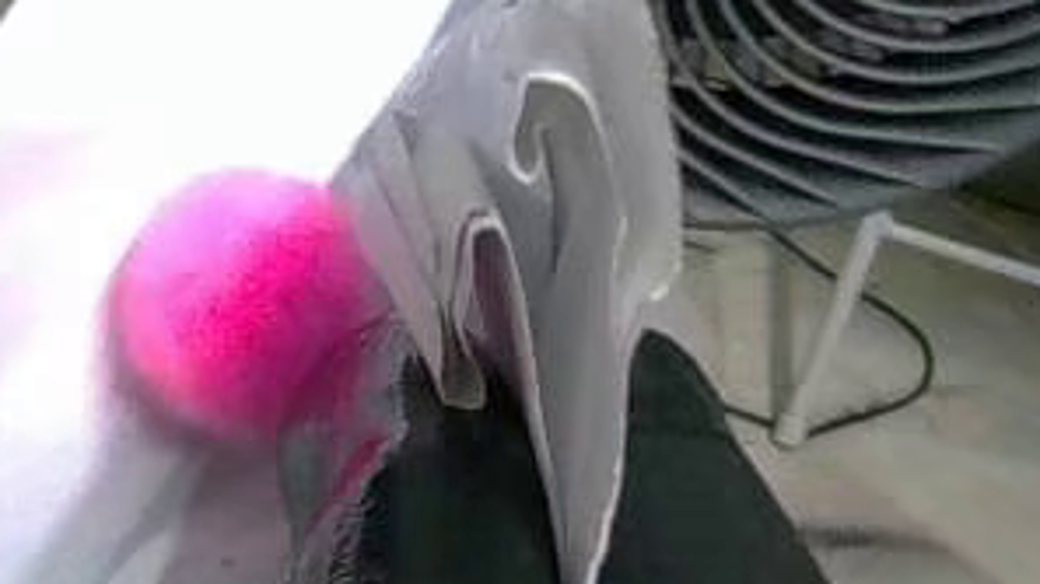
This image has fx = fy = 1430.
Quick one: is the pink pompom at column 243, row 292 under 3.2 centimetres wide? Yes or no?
Yes.

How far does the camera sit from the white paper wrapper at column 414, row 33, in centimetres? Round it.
That's 12 centimetres.

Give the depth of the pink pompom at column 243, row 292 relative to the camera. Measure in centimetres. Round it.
Roughly 11 centimetres from the viewpoint.

